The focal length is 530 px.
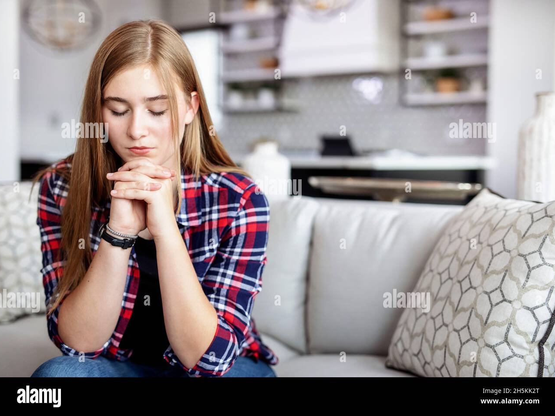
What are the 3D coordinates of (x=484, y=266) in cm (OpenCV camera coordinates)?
(43, 12, 112)

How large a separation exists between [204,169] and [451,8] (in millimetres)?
4395

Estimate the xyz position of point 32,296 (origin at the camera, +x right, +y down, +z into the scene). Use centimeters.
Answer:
(-85, 31, 185)

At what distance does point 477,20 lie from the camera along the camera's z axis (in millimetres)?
4631

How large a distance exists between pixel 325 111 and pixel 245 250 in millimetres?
4674

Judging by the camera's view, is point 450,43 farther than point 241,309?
Yes

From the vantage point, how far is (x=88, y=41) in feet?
19.1

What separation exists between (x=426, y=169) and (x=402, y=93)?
4.50ft

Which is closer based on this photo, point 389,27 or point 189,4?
point 389,27

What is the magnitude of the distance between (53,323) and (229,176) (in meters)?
0.48

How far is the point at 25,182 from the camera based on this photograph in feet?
6.69

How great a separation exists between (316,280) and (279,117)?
439cm

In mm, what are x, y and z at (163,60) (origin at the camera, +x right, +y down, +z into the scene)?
(-222, -287, 1037)

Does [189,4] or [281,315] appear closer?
[281,315]

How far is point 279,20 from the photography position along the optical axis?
570 cm

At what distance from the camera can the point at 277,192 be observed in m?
2.11

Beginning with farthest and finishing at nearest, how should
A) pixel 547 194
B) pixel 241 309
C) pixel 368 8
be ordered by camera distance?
1. pixel 368 8
2. pixel 547 194
3. pixel 241 309

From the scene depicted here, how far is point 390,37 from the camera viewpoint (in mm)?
4964

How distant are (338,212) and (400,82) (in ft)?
12.4

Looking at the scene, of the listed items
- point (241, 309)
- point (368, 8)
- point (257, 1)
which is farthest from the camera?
point (257, 1)

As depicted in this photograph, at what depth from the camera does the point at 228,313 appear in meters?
1.07

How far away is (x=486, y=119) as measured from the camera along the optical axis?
4.79 meters

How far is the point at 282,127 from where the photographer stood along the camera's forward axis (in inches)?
231
